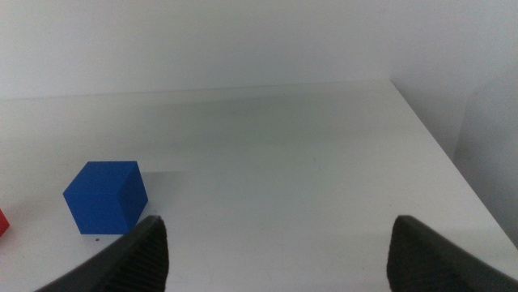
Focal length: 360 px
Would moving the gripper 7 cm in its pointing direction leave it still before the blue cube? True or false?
true

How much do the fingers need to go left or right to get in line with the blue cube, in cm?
13.7 cm to the left

